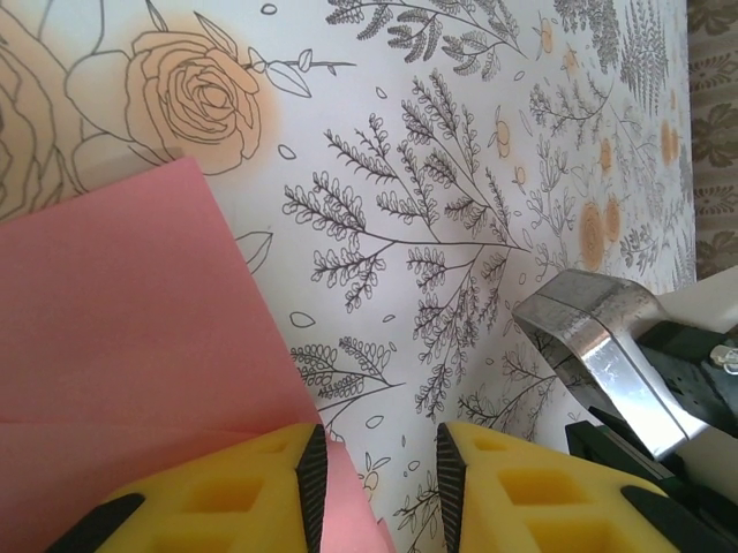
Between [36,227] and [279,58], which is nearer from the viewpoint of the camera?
[36,227]

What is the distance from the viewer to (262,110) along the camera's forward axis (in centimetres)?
9.4

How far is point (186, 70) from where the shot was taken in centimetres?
8.2

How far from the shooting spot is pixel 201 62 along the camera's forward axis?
8.4cm

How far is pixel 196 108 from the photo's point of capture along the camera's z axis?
83 millimetres

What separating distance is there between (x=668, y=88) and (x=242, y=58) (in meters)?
0.435

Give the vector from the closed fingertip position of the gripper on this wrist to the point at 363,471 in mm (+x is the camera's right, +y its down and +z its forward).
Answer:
(-4, 16, 22)

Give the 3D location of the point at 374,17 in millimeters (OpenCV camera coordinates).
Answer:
(0, -69, 118)

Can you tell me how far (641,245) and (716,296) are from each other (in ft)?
0.852

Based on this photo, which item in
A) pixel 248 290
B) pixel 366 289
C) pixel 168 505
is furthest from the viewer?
pixel 366 289

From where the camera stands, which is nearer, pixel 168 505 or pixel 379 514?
pixel 168 505

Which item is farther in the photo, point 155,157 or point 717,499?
point 717,499

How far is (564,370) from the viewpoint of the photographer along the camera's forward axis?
0.127m

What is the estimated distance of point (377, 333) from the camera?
119 millimetres

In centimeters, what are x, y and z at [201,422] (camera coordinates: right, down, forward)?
(-3.1, 2.7, 8.2)

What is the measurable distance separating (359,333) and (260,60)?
2.61 inches

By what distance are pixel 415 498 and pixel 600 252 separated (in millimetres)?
187

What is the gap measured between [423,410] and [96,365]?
9.0 centimetres

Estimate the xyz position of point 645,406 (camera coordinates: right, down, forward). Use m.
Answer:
(0.062, 0.029, 0.102)

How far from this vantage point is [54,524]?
0.066m

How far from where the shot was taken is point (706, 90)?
493 millimetres

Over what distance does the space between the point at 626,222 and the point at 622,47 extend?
11.4cm

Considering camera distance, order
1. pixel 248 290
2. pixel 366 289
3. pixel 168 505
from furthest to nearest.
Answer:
pixel 366 289 > pixel 248 290 > pixel 168 505

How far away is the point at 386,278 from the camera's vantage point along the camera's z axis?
12.2cm

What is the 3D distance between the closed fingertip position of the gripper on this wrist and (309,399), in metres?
0.019

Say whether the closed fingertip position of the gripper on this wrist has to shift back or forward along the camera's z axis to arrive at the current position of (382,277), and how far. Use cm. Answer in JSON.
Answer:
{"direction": "forward", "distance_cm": 2.7}

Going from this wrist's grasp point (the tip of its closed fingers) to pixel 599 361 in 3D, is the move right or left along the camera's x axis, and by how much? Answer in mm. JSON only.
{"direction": "right", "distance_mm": 49}
